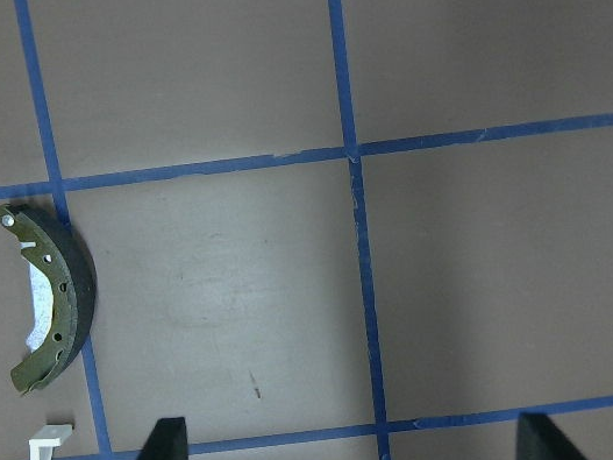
Euclidean distance to the brake shoe at (59,301) from fingertips:
344 mm
